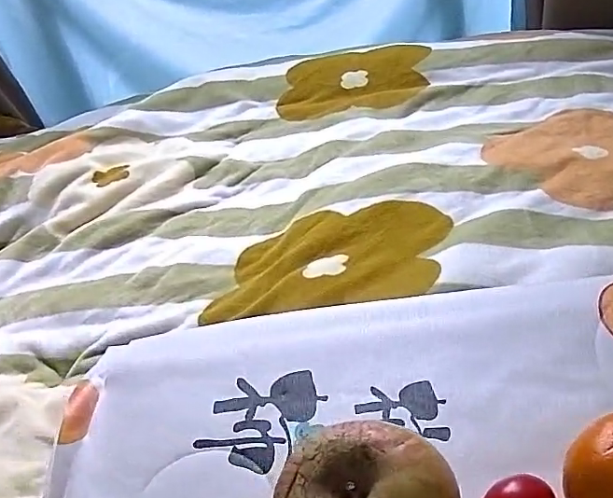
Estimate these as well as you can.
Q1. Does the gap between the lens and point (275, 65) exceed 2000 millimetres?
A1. no

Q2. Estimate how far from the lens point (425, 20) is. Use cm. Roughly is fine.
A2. roughly 159 centimetres

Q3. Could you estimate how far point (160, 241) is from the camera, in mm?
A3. roughly 921 millimetres

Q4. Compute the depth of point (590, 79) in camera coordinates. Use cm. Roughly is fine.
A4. roughly 108 centimetres

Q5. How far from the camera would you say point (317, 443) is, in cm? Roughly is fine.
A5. roughly 26 centimetres

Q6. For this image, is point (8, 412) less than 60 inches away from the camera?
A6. yes

